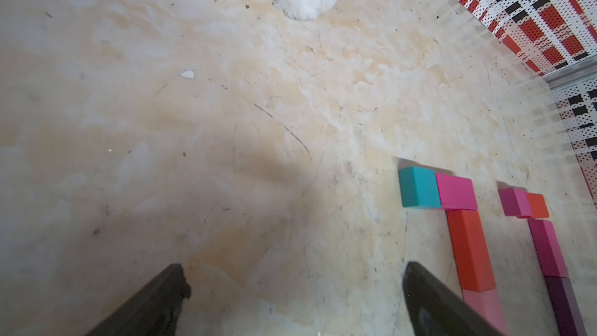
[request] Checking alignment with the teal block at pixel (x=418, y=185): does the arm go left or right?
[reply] right
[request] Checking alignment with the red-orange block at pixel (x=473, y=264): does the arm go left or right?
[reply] right
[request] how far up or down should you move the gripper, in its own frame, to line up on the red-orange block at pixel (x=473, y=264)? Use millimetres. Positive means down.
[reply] 81
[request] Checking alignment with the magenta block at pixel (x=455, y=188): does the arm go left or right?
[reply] right
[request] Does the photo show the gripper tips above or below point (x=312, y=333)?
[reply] above
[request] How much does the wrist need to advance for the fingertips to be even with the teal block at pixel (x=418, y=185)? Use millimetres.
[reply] 87
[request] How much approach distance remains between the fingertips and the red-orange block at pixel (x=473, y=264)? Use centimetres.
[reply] 6.6
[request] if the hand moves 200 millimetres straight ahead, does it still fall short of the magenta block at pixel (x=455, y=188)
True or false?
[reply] false
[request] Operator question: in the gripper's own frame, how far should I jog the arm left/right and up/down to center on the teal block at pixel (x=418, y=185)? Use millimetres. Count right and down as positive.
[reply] [101, 21]
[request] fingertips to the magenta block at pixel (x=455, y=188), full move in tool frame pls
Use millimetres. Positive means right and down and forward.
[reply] [147, 38, 106]
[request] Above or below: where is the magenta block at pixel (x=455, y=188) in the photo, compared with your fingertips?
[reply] above
